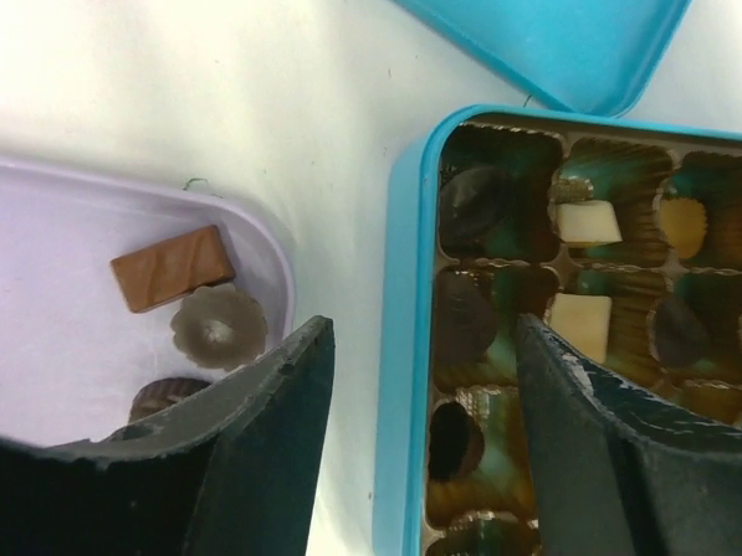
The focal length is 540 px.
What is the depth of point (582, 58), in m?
0.23
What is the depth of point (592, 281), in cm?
20.4
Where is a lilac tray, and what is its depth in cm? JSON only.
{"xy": [32, 366], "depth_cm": 17.9}
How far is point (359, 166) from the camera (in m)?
0.21
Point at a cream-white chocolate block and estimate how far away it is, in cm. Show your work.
Location: (586, 220)
Endpoints: (585, 201), (590, 245)
Size in pixels = sqrt((590 - 585)**2 + (245 - 201)**2) = 44 px
Real size ~ 1.7 cm
Depth = focal length * real size / size in pixels = 540 * 1.7 / 44 = 20.9 cm
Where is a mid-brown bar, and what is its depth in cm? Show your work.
Location: (179, 264)
Endpoints: (121, 288), (224, 249)
Size in pixels = sqrt((224 - 121)**2 + (288 - 249)**2) = 110 px
Real size ~ 3.5 cm
Depth = focal length * real size / size in pixels = 540 * 3.5 / 110 = 17.2 cm
